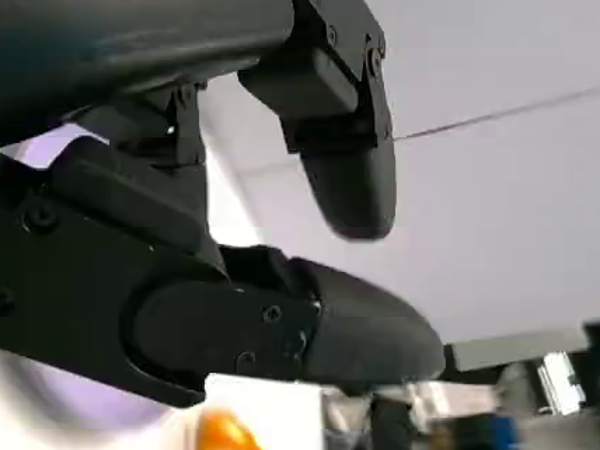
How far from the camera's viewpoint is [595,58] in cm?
49.7

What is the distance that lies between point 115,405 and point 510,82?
44.6cm

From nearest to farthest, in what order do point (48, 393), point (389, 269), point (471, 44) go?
point (48, 393), point (471, 44), point (389, 269)

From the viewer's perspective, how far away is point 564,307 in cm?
68.3

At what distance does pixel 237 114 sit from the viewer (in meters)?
0.616

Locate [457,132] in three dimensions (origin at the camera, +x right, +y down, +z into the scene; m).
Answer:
(0.166, -0.098, 0.575)

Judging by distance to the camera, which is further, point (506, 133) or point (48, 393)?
point (506, 133)

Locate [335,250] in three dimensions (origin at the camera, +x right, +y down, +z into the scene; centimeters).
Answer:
(4.6, 3.2, 71.3)

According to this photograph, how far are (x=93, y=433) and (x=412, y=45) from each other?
42.8cm

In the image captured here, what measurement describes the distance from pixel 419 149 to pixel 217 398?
1.074ft

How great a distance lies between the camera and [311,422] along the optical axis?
710 millimetres

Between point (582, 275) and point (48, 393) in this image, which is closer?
point (48, 393)

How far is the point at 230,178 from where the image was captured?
62.6 centimetres

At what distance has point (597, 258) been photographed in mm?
629

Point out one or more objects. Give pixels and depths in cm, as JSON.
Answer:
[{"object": "plate", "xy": [77, 398], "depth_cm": 30.6}]

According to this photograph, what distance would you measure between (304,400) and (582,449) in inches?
106.69

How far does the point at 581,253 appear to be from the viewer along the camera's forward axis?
0.631 metres

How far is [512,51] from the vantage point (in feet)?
1.677
